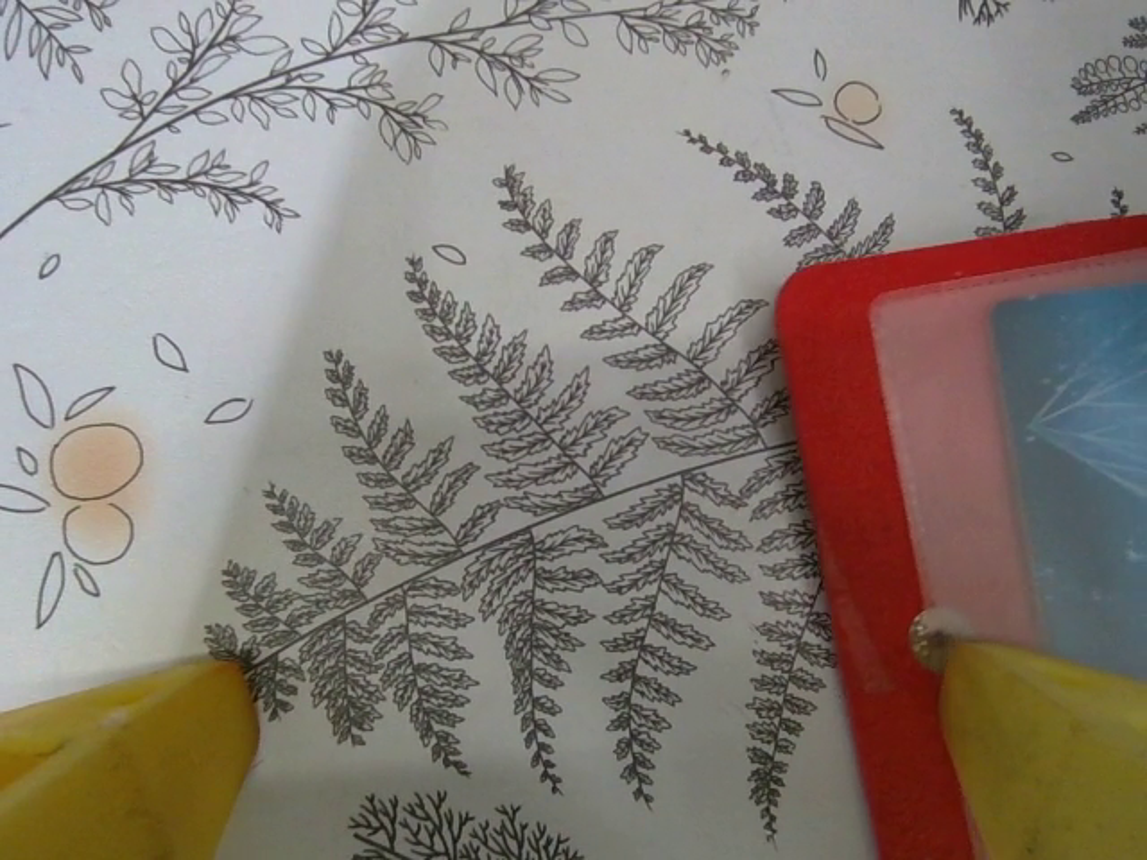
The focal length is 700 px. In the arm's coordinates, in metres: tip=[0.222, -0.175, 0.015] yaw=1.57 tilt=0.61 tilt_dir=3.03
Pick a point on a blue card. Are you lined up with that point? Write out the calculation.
Blue card: pixel (1069, 348)
Where the gripper would land if it went straight down: (590, 681)
Error right in the image ≈ 0.067 m
Error up in the image ≈ 0.045 m
Image right, in the arm's axes = (cos(yaw), sin(yaw)) = (cos(1.57), sin(1.57)) = (0.001, 1.000)
Image up, in the arm's axes = (-sin(yaw), cos(yaw)) = (-1.000, 0.001)
Move = error right * image right + error up * image up = 0.067 * (0.001, 1.000) + 0.045 * (-1.000, 0.001) = (-0.045, 0.067) m
Target = tip + move = (0.222, -0.175) + (-0.045, 0.067) = (0.177, -0.108) m
Length of the move = sqrt((-0.045)^2 + 0.067^2) = 0.081 m
Lined up (within 0.02 m)? 0.081 >= 0.02, so no
